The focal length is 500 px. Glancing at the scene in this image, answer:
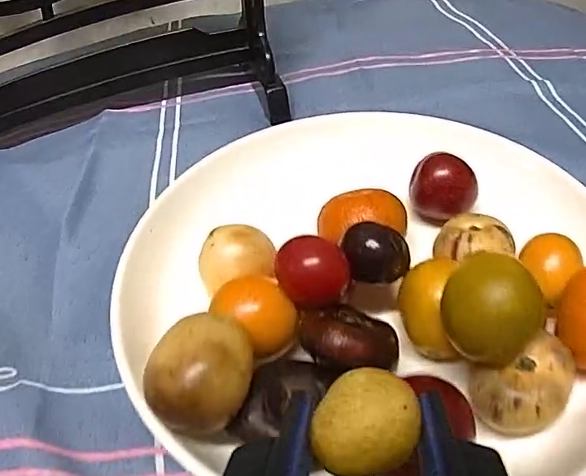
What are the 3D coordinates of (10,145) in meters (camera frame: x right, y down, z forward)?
(-0.261, -0.088, 0.403)

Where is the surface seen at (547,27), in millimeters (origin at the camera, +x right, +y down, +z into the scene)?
(275, -244, 475)

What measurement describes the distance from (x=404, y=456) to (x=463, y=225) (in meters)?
0.15

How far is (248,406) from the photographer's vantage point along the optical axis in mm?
171

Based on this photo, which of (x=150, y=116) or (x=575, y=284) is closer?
(x=575, y=284)

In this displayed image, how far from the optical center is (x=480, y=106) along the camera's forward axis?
359mm

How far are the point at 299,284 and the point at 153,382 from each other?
0.07m

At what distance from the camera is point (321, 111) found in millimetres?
380

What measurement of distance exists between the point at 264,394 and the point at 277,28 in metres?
0.44

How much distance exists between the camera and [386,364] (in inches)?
7.19

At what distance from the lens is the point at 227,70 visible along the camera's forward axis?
463mm

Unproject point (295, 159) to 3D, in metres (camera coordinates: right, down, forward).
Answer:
(0.001, -0.048, 0.301)

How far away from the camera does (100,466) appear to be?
7.43 inches

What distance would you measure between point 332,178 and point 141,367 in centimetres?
16.2

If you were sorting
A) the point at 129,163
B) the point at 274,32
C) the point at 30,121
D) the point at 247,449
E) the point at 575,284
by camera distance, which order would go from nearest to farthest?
1. the point at 247,449
2. the point at 575,284
3. the point at 129,163
4. the point at 30,121
5. the point at 274,32

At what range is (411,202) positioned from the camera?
0.874 feet

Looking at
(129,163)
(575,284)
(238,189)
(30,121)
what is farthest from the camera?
(30,121)

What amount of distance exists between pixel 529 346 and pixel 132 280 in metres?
0.18

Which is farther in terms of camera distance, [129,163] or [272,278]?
[129,163]

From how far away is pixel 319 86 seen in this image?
40.6 cm

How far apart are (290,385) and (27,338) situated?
0.16 meters

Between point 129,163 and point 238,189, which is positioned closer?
point 238,189

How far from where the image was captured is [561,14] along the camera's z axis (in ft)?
1.70
